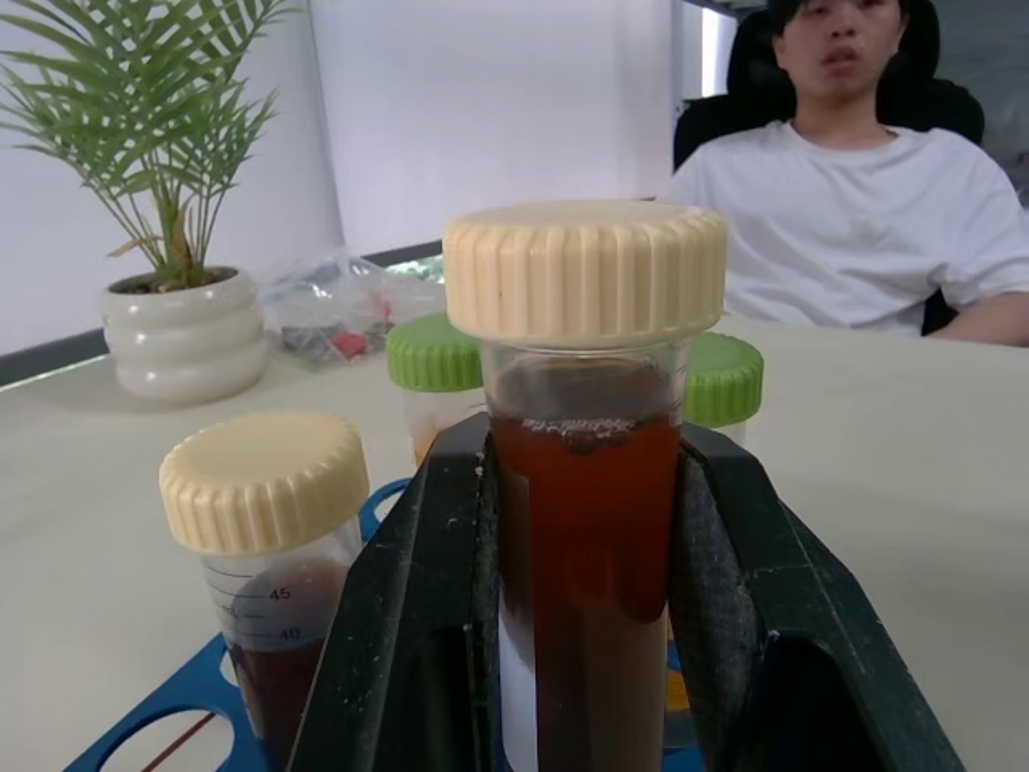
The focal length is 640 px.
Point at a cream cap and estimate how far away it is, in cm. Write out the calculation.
Location: (262, 483)
Edges: (166, 506), (364, 457)
Span in the image = sqrt((364 - 166)**2 + (506 - 457)**2) = 204 px
True span ~ 3.3 cm
Depth = focal length * true span / span in the image = 640 * 3.3 / 204 = 10.4 cm
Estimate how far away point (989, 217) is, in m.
0.824
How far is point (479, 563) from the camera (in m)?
0.064
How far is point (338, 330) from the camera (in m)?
0.534
